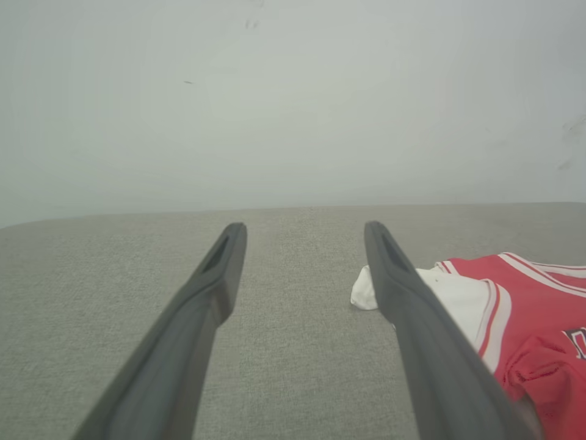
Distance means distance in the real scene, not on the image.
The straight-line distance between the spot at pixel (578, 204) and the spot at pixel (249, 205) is 64.4 centimetres.
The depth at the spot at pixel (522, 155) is 62.6 centimetres.
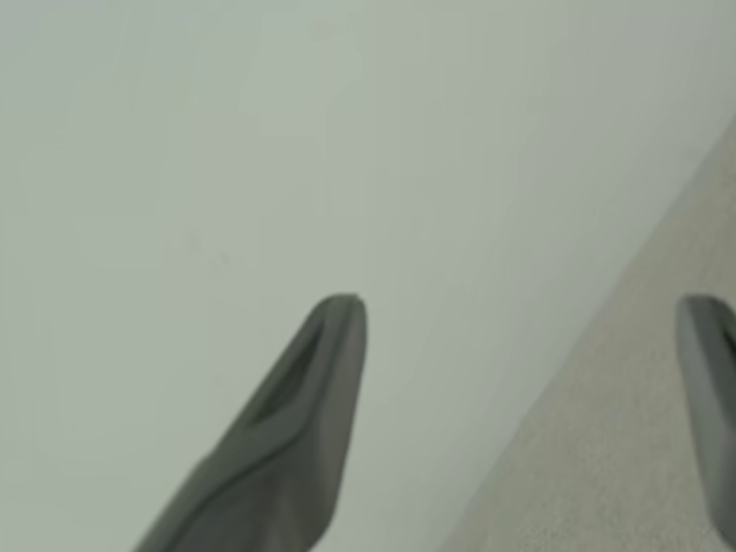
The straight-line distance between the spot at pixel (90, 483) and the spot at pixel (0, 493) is 11.5 centimetres.
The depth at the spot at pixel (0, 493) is 95.6 centimetres.
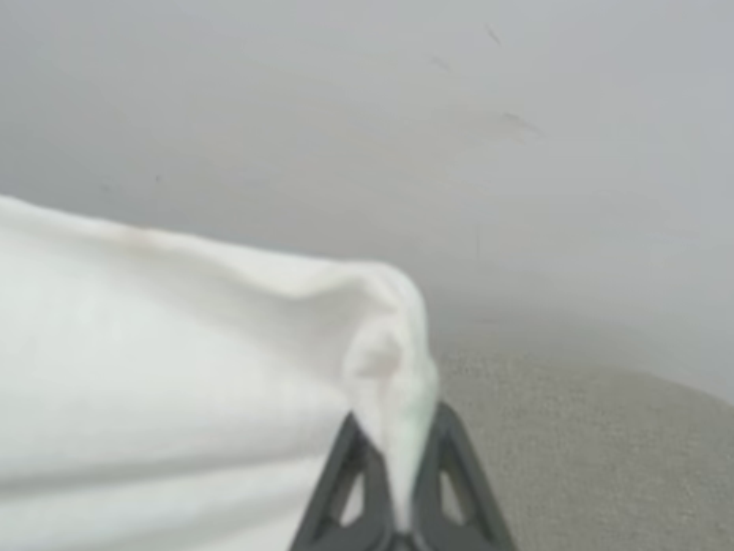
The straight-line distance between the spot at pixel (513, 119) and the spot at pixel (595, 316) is 18.1 centimetres.
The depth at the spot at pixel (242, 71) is 48.8 centimetres.
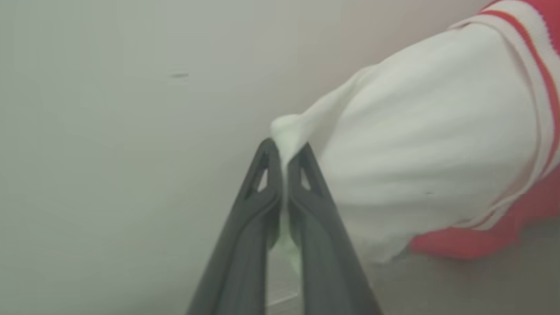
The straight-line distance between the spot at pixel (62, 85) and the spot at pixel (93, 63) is 3.3 centimetres.
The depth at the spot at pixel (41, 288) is 37.8 centimetres.
